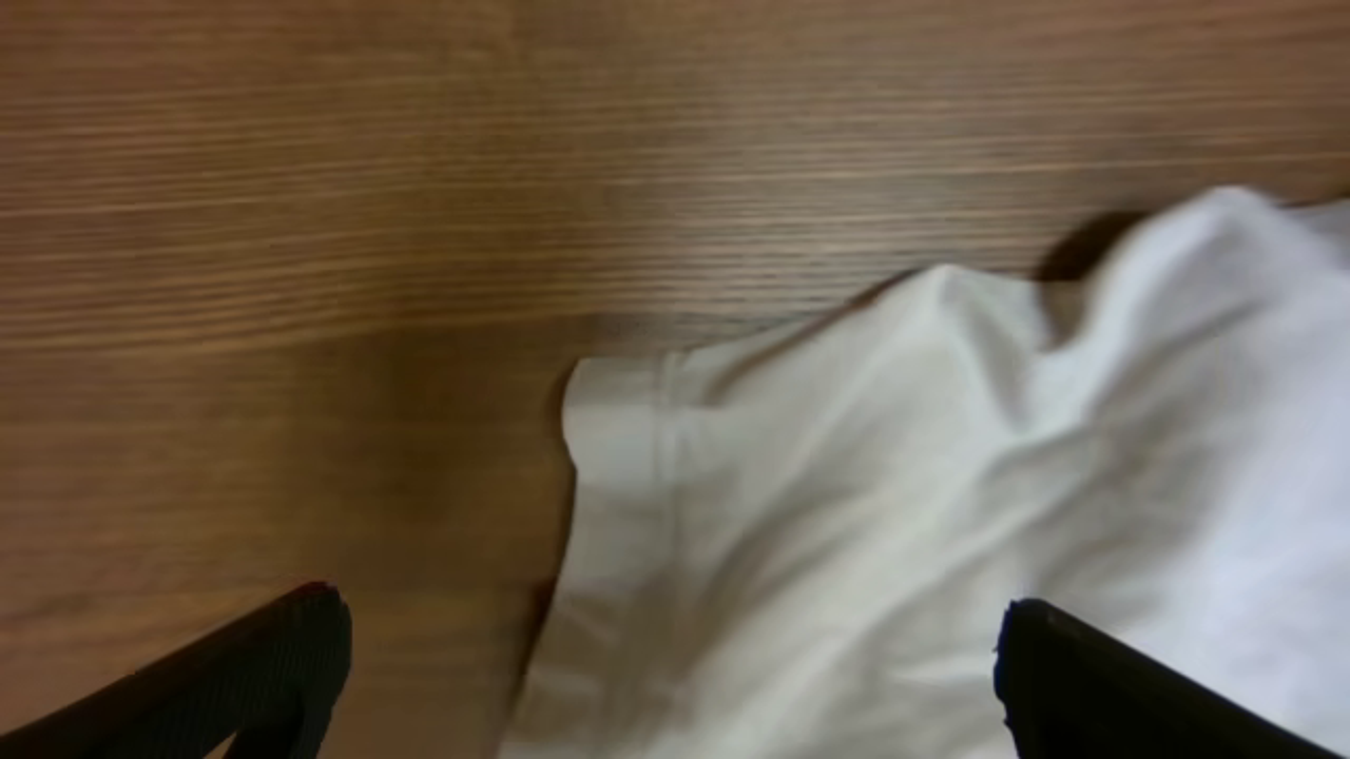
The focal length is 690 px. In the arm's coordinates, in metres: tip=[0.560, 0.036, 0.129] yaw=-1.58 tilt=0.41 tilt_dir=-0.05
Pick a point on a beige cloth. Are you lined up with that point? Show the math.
Beige cloth: at (920, 460)
Going straight down, the gripper lands at: (666, 465)
Offset right in the image ≈ 0.083 m
Offset up in the image ≈ 0.003 m
Image right, in the arm's axes = (cos(yaw), sin(yaw)) = (cos(-1.58), sin(-1.58)) = (-0.009, -1.000)
Image up, in the arm's axes = (-sin(yaw), cos(yaw)) = (1.000, -0.009)
Move = offset right × image right + offset up × image up = 0.083 × (-0.009, -1.000) + 0.003 × (1.000, -0.009) = (0.002, -0.083) m
Target = tip + move = (0.560, 0.036) + (0.002, -0.083) = (0.562, -0.047) m
Length of the move = √(0.002² + (-0.083)²) = 0.083 m
Lined up (within 0.02 m)? 0.083 ≥ 0.02, so no
